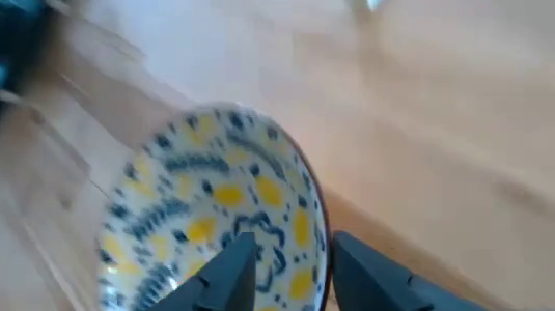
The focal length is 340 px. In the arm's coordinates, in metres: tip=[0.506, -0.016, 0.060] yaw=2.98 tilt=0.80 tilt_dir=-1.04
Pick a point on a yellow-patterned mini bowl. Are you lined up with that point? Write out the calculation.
Yellow-patterned mini bowl: pixel (250, 169)
Going straight down, the gripper lands at: (357, 250)
Error right in the image ≈ -0.026 m
Error up in the image ≈ 0.031 m
Image right, in the arm's axes = (cos(yaw), sin(yaw)) = (cos(2.98), sin(2.98)) = (-0.987, 0.161)
Image up, in the arm's axes = (-sin(yaw), cos(yaw)) = (-0.161, -0.987)
Move = error right × image right + error up × image up = -0.026 × (-0.987, 0.161) + 0.031 × (-0.161, -0.987) = (0.021, -0.035) m
Goal = tip + move = (0.506, -0.016) + (0.021, -0.035) = (0.527, -0.051) m
Distance to move = √(0.021² + (-0.035)²) = 0.041 m
Lined up (within 0.02 m)? 0.041 ≥ 0.02, so no
